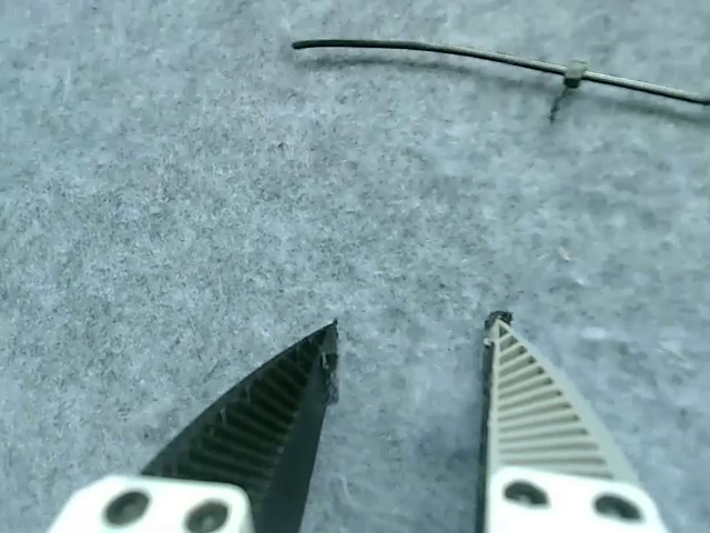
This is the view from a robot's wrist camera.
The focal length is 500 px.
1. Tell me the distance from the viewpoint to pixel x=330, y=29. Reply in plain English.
Somewhere near 14.4 centimeters.
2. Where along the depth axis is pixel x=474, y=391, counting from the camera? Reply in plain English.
Pixel x=474, y=391 sits about 12.3 centimeters away.
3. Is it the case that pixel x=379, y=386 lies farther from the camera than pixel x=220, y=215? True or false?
False
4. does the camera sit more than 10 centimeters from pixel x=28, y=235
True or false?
True
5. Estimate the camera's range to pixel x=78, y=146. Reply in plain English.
17.9 centimeters or so.
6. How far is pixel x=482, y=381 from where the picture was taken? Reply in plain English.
Somewhere near 12.3 centimeters.
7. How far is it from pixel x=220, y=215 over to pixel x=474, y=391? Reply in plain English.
Looks like 9.0 centimeters.
